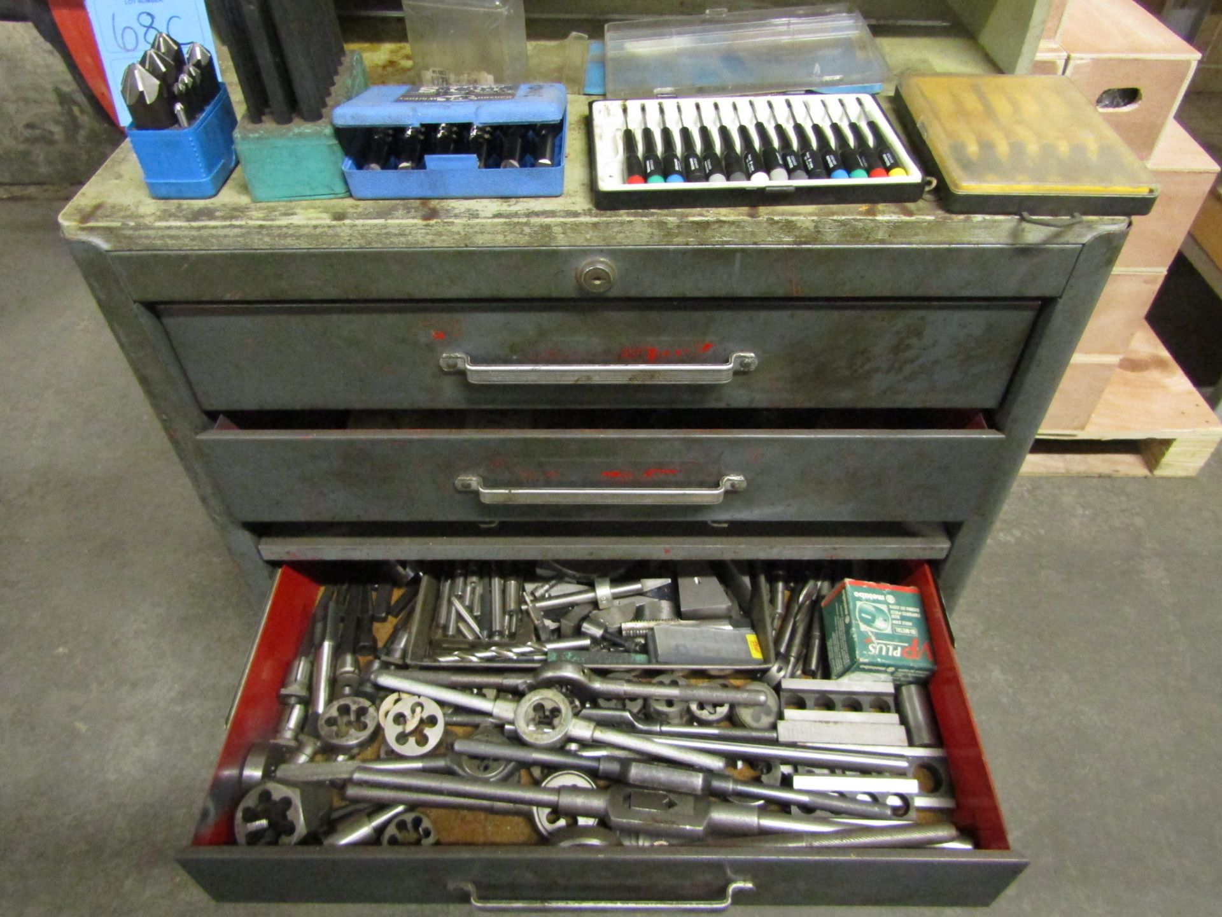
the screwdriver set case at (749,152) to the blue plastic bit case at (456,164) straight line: 22.3 cm
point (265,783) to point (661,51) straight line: 76.0 cm
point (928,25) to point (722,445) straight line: 49.5 cm
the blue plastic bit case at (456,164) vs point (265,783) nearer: the blue plastic bit case at (456,164)
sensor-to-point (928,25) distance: 105.6 cm
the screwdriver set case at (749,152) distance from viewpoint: 81.5 cm
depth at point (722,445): 90.8 cm
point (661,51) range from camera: 96.9 cm
